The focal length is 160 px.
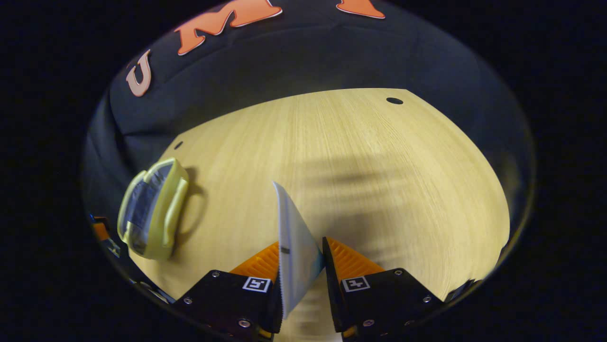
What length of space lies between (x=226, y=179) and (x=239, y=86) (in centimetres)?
39.7

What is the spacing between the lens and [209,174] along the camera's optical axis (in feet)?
1.012

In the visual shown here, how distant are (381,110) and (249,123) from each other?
1.256 ft

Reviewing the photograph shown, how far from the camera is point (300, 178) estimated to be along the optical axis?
0.248 m

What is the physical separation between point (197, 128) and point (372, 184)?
2.358ft

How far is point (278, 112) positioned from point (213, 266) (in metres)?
0.459

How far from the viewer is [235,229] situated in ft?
0.681

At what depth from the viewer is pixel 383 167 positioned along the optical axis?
226 millimetres

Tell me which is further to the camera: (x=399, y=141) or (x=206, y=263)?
(x=399, y=141)

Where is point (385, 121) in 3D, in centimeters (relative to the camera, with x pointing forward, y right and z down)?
(30.4, 19.3, -14.3)

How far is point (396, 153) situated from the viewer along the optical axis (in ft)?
0.784

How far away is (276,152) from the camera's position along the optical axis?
0.304 m

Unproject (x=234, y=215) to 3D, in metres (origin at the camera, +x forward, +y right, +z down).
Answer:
(0.225, -0.115, 0.075)

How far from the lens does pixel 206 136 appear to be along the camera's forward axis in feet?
1.489

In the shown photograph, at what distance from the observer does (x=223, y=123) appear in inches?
18.98

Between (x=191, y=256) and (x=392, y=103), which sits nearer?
(x=191, y=256)

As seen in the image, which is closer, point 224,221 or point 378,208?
point 378,208

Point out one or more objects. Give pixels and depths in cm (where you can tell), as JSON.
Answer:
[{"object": "pale blue-white tube", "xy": [294, 242], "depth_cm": 8.8}, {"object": "suitcase", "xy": [151, 213]}]
